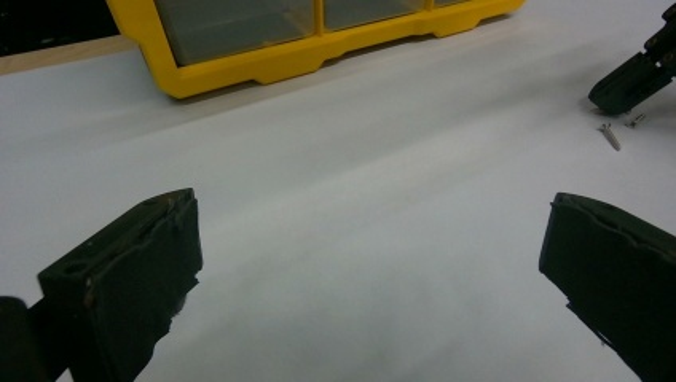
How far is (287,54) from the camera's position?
0.28m

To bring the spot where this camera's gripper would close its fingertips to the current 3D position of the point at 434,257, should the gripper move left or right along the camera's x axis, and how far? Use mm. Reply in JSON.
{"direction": "right", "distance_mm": 40}

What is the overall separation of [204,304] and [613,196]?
0.783 feet

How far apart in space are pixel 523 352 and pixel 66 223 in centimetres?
23.8

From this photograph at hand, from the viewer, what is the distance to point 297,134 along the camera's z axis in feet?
0.80

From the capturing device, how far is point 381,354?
5.74 inches

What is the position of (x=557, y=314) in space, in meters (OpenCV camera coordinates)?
(0.101, 0.057, 0.158)

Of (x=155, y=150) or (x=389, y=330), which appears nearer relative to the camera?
(x=389, y=330)

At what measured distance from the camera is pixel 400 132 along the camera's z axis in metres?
0.25

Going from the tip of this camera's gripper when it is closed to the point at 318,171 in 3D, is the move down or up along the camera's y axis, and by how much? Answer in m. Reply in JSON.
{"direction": "up", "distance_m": 0.020}

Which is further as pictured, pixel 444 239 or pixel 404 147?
pixel 404 147

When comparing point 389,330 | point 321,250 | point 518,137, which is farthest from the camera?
point 518,137

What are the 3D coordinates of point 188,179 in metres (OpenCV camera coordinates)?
(-0.092, -0.008, 0.213)

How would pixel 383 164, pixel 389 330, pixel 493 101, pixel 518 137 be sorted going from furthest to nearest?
pixel 493 101, pixel 518 137, pixel 383 164, pixel 389 330

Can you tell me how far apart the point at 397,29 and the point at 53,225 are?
0.997 ft

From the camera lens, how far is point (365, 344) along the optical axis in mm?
148

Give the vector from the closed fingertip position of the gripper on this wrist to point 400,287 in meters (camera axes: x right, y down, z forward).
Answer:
(0.021, 0.039, 0.053)

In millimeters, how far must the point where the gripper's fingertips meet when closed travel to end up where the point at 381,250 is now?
72

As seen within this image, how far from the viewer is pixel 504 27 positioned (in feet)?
1.23

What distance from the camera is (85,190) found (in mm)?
206

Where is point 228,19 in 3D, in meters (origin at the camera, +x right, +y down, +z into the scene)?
(-0.079, -0.125, 0.249)

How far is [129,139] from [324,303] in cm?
18.1

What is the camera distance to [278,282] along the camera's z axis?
16.7 centimetres

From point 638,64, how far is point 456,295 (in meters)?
0.22

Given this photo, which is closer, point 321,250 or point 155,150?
point 321,250

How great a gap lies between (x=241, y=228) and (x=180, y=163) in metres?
0.07

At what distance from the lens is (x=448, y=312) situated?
0.16m
